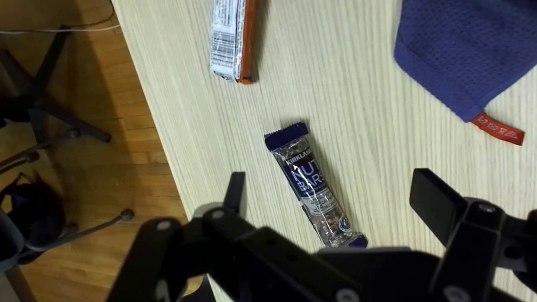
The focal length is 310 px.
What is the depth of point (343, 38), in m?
0.28
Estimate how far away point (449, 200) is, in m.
0.13
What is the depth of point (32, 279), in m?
2.37
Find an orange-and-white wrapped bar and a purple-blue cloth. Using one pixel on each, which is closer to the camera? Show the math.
Orange-and-white wrapped bar: at (229, 42), depth ~ 30.0 cm
Purple-blue cloth: at (466, 50), depth ~ 24.2 cm
Depths: 24.2 < 30.0
Closer to the camera: purple-blue cloth
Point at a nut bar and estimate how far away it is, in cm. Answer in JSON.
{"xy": [315, 184], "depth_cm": 31.5}
